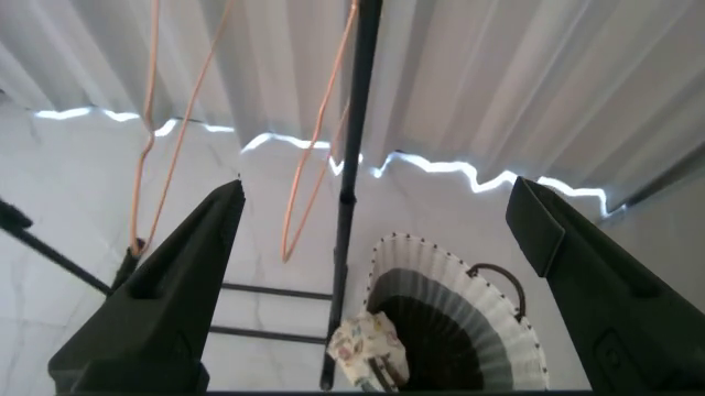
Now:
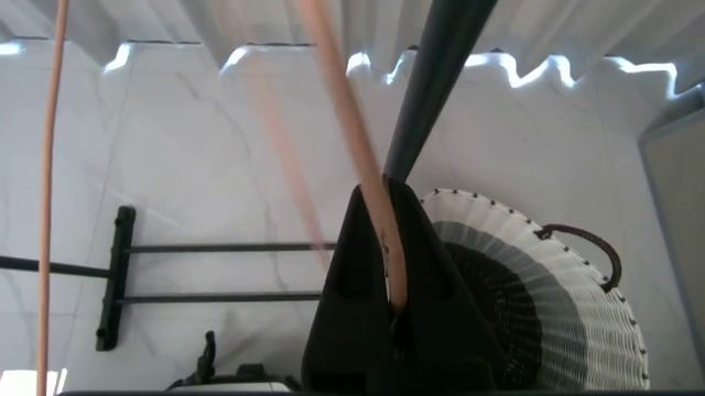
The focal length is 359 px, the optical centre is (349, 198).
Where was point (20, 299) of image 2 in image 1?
[21, 306]
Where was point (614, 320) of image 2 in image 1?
[527, 350]
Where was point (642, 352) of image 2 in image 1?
[545, 371]
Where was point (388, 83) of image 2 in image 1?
[376, 176]
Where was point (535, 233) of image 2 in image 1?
[467, 273]
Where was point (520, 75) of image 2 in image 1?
[479, 182]
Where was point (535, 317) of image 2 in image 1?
[479, 369]
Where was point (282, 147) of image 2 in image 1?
[281, 211]
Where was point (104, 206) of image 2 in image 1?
[120, 237]
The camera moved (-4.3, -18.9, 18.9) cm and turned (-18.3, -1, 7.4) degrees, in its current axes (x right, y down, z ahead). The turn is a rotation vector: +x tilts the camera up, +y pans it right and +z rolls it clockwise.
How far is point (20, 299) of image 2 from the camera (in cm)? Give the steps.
In image 1: (21, 306)
Lens distortion: small
Without the rotation = (21, 306) rotated by (18.3, 1, -7.4) degrees = (59, 225)
Disparity in y = 225 − 299 = -74 px
Pixels from centre = 225 − 198 = 27 px
Depth = (focal length × move down − pixels from centre × move ahead) ÷ disparity = (359 × (-18.9) − 27 × 18.9) ÷ (-74) = (-6785.1 − 510.3) ÷ (-74) = -7295.4 ÷ (-74) = 98.6 cm
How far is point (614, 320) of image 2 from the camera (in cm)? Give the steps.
In image 1: (527, 350)
Lens distortion: small
Without the rotation = (527, 350) rotated by (18.3, 1, -7.4) degrees = (532, 206)
Disparity in y = 206 − 320 = -114 px
Pixels from centre = 206 − 198 = 8 px
Depth = (focal length × move down − pixels from centre × move ahead) ÷ disparity = (359 × (-18.9) − 8 × 18.9) ÷ (-114) = (-6785.1 − 151.2) ÷ (-114) = -6936.3 ÷ (-114) = 60.8 cm
